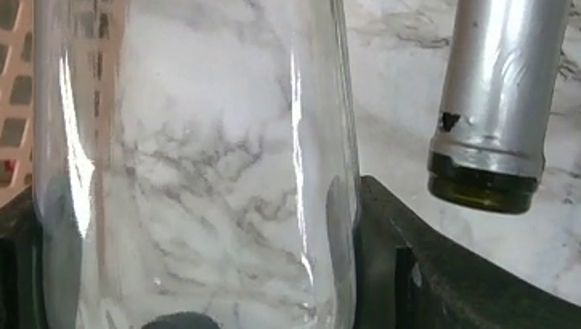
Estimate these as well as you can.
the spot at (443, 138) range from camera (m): 0.187
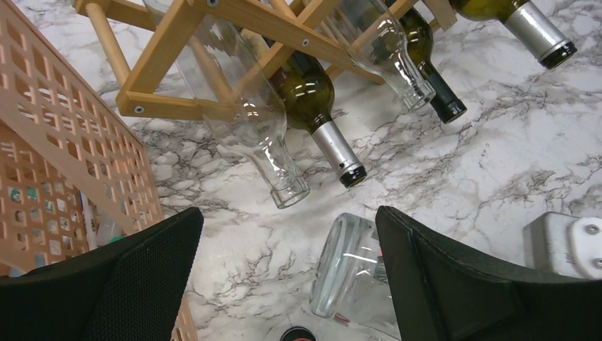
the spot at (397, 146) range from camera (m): 0.425
